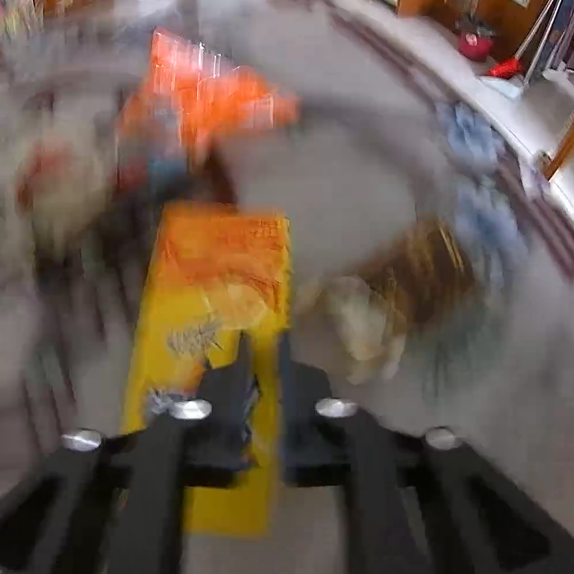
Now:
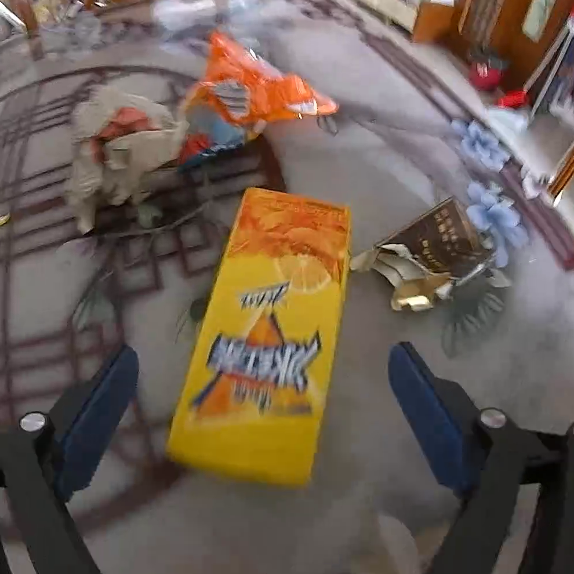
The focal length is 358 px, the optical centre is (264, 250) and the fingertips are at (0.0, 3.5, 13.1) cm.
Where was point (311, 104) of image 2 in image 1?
[266, 109]
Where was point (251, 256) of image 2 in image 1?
[176, 291]
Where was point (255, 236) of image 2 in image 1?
[180, 267]
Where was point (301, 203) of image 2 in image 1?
[228, 223]
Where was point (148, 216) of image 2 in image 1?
[89, 251]
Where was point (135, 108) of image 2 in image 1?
[62, 139]
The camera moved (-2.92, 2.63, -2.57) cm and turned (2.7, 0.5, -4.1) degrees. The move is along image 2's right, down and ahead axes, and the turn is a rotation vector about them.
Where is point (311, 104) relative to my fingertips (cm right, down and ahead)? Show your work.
In image 1: (266, 109)
Lens distortion: small
Corrected for the turn = (266, 109) rotated by (-2.7, -0.5, 4.1) degrees = (272, 129)
Disparity in x = 272 − 311 = -39 px
Pixels from centre = 272 − 264 = 8 px
Depth = (focal length × move right − pixels from centre × move ahead) / disparity = (358 × (-2.92) − 8 × (-2.57)) / (-39) = (-1045.36 − (-20.56)) / (-39) = -1024.8 / (-39) = 26.3 cm
Right of the camera ≈ 3.6 cm
Down from the camera ≈ -11.5 cm
Offset = (right, down, depth) − fingertips = (3.6, -11.5, 26.3) − (0.0, 3.5, 13.1) = (3.6, -15.0, 13.2) cm
Between the fingers? no
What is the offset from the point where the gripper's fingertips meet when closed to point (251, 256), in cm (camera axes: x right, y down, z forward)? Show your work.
In image 1: (176, 291)
Lens distortion: small
Corrected for the turn = (176, 291) rotated by (-2.7, -0.5, 4.1) degrees = (169, 302)
Disparity in x = 169 − 251 = -82 px
Pixels from centre = 169 − 264 = -95 px
Depth = (focal length × move right − pixels from centre × move ahead) / disparity = (358 × (-2.92) − (-95) × (-2.57)) / (-82) = (-1045.36 − 244.15) / (-82) = -1289.51 / (-82) = 15.7 cm
Right of the camera = (x − centre x) × depth / focal length = (251 − 264) × 15.7 / 358 = -0.6 cm
Down from the camera = (y − centre y) × depth / focal length = (256 − 250) × 15.7 / 358 = 0.3 cm
Offset = (right, down, depth) − fingertips = (-0.6, 0.3, 15.7) − (0.0, 3.5, 13.1) = (-0.6, -3.2, 2.6) cm
Between the fingers? no
